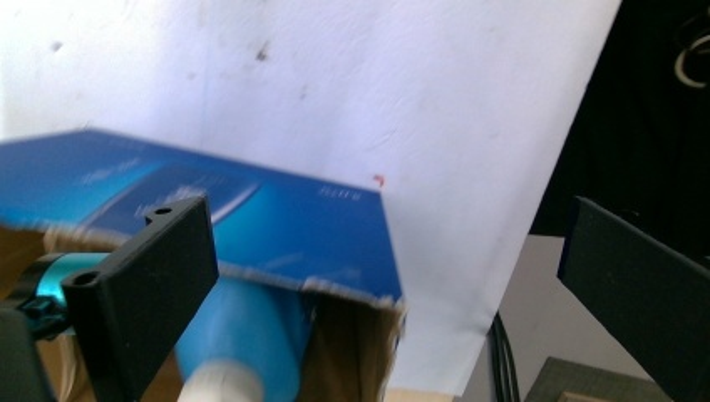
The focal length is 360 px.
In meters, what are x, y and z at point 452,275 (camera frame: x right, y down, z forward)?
(0.092, 0.070, 0.342)

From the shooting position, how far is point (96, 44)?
0.887ft

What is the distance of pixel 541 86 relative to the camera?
0.289 metres

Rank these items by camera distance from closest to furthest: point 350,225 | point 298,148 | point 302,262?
point 302,262, point 350,225, point 298,148

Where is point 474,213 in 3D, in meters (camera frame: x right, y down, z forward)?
(0.106, 0.011, 0.322)

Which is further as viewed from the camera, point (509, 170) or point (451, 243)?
point (451, 243)

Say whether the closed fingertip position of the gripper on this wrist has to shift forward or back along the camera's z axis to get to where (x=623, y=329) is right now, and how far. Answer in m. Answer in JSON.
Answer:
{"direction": "back", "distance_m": 0.034}

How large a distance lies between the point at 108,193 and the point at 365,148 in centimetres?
18.2

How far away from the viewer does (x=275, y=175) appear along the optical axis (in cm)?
29.1

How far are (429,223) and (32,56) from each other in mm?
339

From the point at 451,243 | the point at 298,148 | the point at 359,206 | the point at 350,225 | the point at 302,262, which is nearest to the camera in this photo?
the point at 302,262

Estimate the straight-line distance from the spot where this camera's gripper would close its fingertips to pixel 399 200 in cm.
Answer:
20.5

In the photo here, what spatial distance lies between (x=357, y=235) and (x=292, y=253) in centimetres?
5.0

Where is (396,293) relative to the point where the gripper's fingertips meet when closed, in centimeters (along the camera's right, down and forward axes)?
(0.9, 3.5, 5.4)

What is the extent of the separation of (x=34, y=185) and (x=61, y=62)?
0.143m

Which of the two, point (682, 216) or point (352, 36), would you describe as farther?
point (682, 216)

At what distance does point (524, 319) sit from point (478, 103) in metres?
1.161

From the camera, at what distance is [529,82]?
0.945ft

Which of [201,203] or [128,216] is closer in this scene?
[201,203]

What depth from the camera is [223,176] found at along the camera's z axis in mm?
260

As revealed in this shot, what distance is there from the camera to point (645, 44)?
0.367 metres

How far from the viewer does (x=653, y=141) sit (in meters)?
0.373

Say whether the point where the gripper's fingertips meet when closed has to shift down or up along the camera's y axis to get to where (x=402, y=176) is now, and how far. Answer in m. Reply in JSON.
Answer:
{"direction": "up", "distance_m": 0.028}

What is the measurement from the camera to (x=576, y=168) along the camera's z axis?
39.6 centimetres

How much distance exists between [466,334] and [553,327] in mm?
1108

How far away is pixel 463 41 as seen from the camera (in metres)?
0.277

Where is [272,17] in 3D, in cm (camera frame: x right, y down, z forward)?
(-6.2, -13.6, 26.8)
